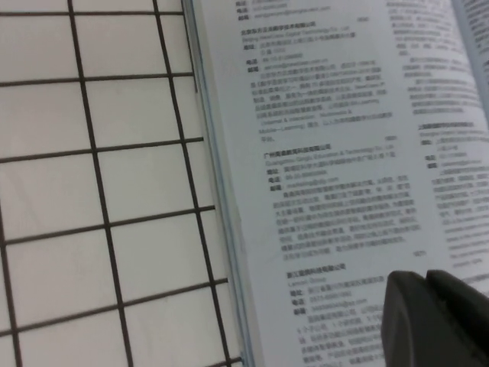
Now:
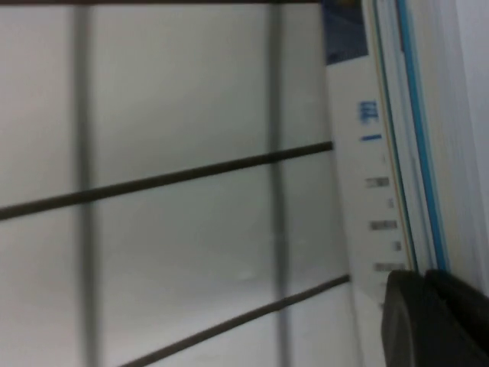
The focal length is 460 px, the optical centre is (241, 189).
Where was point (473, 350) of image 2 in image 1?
on the gripper
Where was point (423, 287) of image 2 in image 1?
on the gripper
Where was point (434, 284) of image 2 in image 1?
on the gripper
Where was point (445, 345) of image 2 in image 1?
on the gripper
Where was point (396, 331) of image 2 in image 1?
on the gripper
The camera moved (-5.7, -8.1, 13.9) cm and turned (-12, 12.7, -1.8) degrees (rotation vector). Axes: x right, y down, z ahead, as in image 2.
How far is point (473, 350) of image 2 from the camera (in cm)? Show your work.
In image 1: it moves with the camera, so can't triangulate
Depth: about 7.7 cm
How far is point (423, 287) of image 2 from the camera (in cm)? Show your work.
In image 1: it moves with the camera, so can't triangulate
Depth: about 10.0 cm
